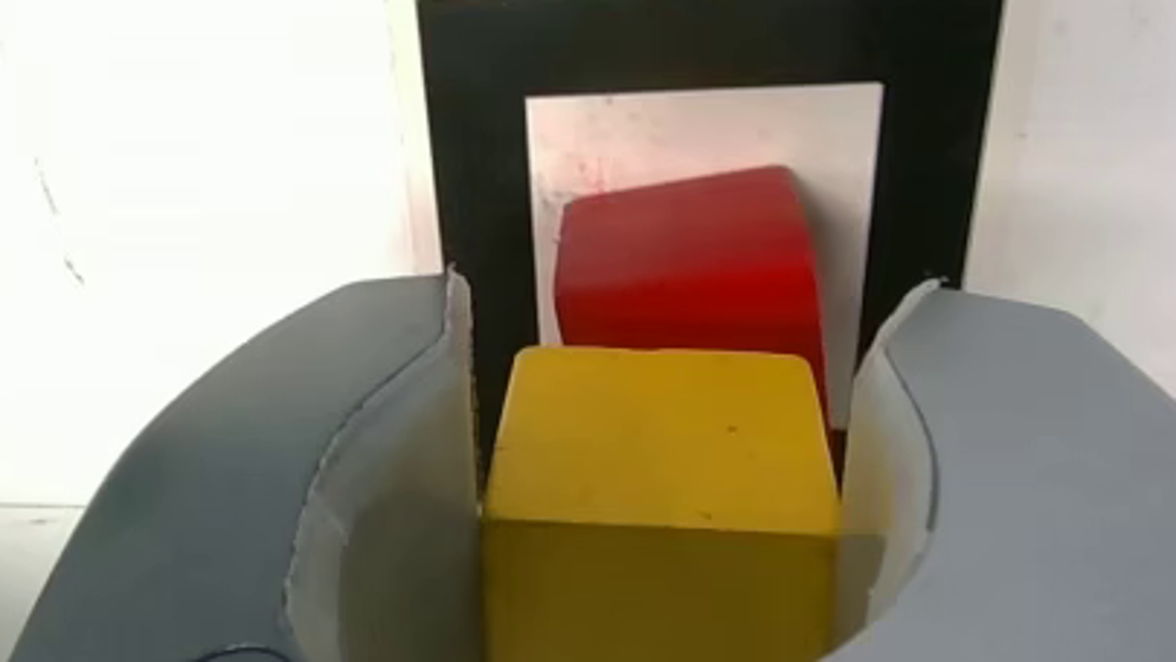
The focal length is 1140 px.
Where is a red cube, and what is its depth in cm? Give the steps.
Position in the image: (683, 265)
Edges: (556, 307), (816, 286)
Apparent span = √((816 − 556)² + (307 − 286)²) = 261 px
True span ≈ 3.9 cm
Distance = focal length × true span ÷ apparent span = 1140 × 3.9 ÷ 261 = 17.0 cm
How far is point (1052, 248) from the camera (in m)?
0.204
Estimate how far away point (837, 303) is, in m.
0.215
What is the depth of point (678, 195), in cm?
19.8
